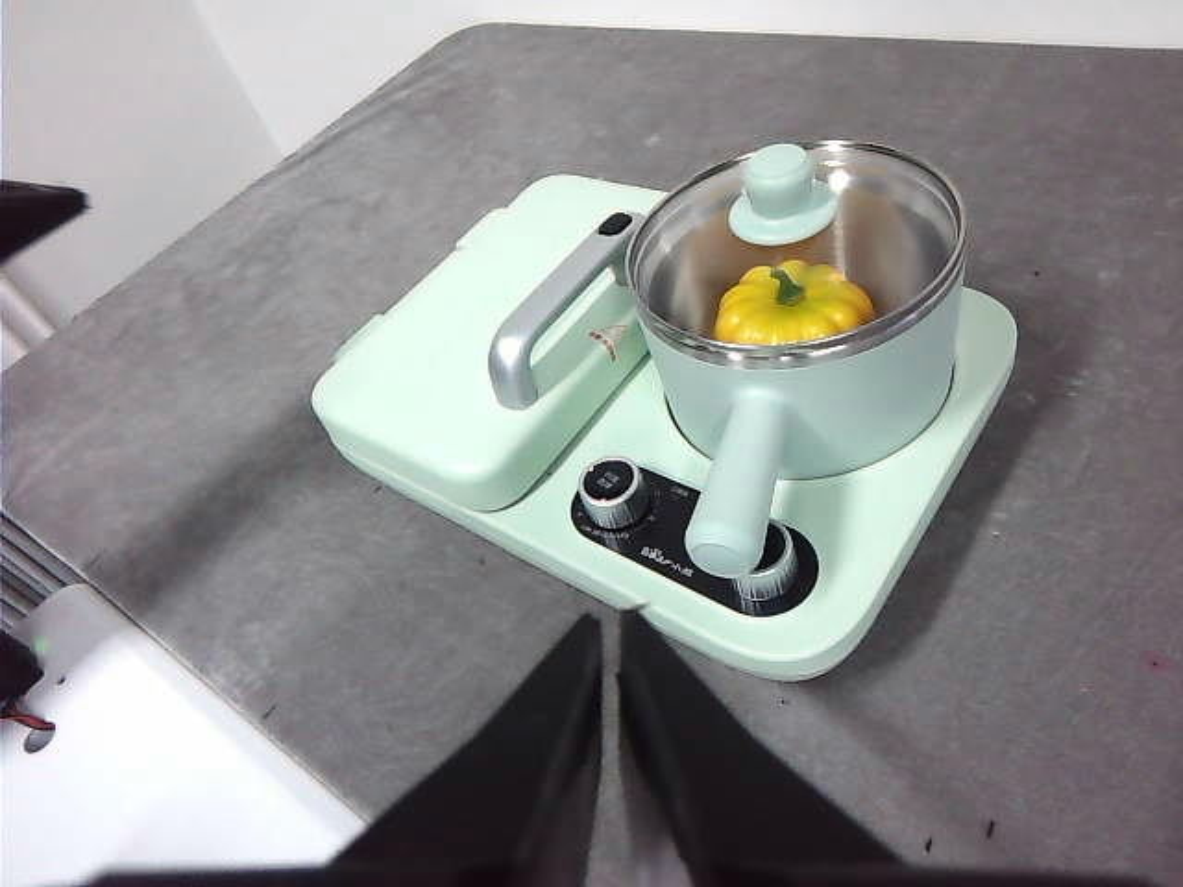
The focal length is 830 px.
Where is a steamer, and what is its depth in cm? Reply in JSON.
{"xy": [814, 379], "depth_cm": 36.0}
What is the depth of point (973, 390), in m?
0.425
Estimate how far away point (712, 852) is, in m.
0.067
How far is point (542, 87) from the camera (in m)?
0.909
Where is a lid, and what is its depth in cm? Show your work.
Position in the image: (799, 231)
Opposite edges: (632, 282), (963, 222)
Span in the image = √((963 − 632)² + (282 − 222)²) = 336 px
True span ≈ 15.3 cm
Depth = focal length × true span ÷ span in the image = 830 × 15.3 ÷ 336 = 37.8 cm
